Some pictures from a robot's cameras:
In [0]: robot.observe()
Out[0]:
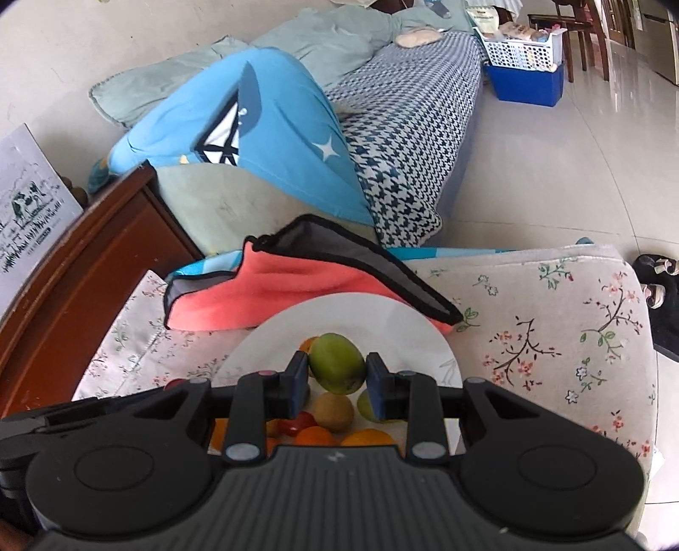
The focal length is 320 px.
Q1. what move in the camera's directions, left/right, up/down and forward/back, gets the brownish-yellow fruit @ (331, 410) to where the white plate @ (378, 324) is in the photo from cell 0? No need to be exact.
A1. right by 4 centimeters / up by 5 centimeters / forward by 5 centimeters

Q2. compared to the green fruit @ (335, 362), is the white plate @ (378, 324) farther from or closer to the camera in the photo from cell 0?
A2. farther

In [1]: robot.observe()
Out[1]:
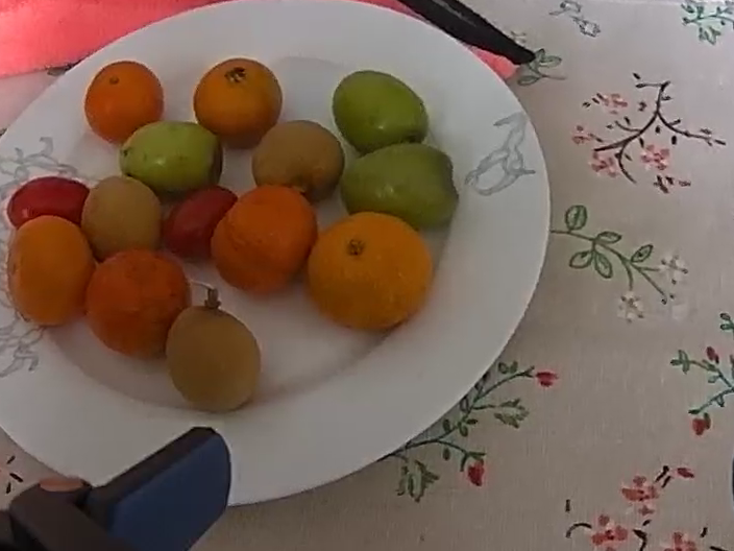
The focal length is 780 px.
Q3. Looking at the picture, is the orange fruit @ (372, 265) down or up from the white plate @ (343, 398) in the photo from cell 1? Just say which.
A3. up

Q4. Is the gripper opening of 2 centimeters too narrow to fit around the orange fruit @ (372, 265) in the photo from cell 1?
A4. yes

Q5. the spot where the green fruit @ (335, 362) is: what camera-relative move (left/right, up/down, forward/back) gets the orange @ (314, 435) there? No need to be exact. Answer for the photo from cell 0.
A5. right by 1 centimeter / up by 6 centimeters / back by 4 centimeters

